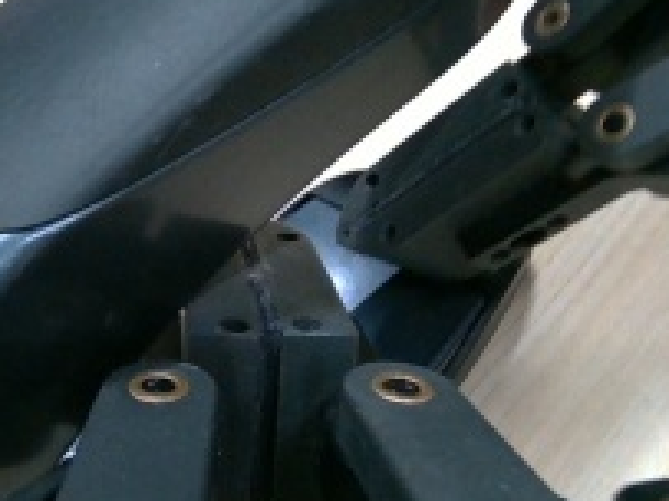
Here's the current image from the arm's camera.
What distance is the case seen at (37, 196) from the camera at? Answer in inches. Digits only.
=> 2.2
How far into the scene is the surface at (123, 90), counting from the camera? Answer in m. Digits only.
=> 0.061
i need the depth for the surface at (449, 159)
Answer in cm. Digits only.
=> 12.3
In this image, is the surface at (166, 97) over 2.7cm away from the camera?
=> Yes
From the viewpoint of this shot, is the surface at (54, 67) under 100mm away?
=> Yes
